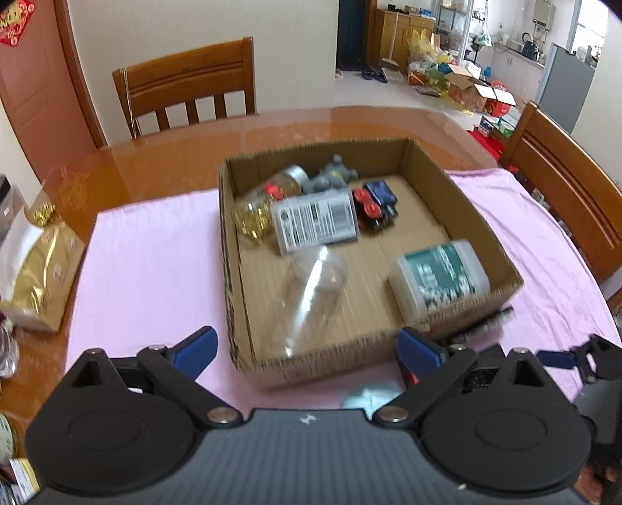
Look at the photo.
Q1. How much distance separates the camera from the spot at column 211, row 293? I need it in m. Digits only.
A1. 0.287

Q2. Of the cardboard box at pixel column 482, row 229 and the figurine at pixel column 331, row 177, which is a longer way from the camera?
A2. figurine

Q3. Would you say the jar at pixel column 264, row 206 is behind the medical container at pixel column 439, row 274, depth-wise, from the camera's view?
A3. Yes

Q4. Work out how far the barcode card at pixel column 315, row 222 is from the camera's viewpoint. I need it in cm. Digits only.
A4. 29.3

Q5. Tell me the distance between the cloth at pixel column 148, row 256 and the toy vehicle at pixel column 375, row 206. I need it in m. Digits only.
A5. 0.273

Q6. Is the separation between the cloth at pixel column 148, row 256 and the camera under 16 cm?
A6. No

